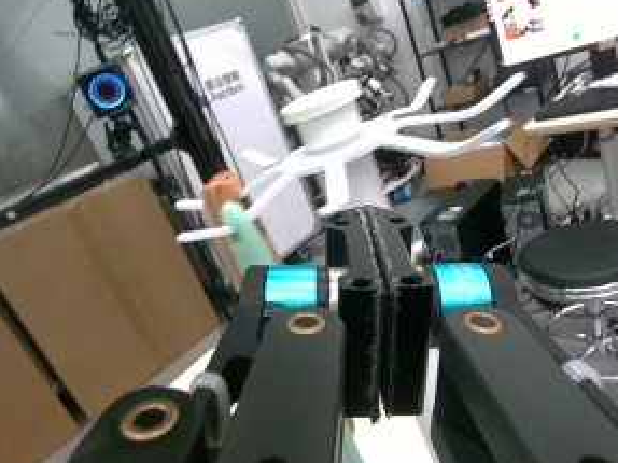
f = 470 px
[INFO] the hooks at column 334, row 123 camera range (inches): 5.4
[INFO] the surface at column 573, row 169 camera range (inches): 95.2
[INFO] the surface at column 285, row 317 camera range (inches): 2.7
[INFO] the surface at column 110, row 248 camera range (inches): 82.1
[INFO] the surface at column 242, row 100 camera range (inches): 96.6
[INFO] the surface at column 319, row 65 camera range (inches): 114.7
